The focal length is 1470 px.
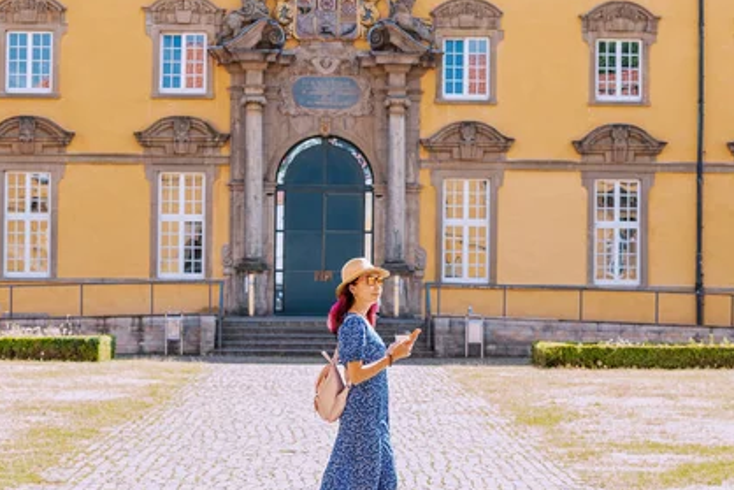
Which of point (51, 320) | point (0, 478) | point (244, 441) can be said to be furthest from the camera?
point (51, 320)

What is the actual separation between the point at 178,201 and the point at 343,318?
22.5m

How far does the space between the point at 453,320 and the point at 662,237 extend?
19.5ft

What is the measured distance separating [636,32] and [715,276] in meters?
5.39

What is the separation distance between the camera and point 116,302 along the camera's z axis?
99.5ft

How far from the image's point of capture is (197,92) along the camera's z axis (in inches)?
1205

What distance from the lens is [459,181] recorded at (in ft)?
101

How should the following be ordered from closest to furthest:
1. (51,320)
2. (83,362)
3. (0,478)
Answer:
(0,478) → (83,362) → (51,320)

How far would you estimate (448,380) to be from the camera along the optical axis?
2191cm

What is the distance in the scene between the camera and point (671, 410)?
1704cm

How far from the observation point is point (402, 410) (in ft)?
57.0

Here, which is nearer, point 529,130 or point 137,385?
point 137,385

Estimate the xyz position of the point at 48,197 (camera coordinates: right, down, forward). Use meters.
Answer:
(-6.60, -0.98, 30.55)

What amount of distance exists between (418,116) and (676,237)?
5986mm

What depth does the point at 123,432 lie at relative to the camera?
1456 centimetres

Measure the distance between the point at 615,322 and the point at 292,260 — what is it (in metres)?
6.93

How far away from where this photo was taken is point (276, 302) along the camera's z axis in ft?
101

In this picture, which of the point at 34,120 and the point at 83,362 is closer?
the point at 83,362

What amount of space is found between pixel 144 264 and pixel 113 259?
66cm

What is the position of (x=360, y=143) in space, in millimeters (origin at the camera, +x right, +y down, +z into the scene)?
(-127, -2106, 30465)

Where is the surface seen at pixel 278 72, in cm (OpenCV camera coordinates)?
(-183, -354, 3036)

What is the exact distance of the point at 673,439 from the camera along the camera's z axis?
46.2ft
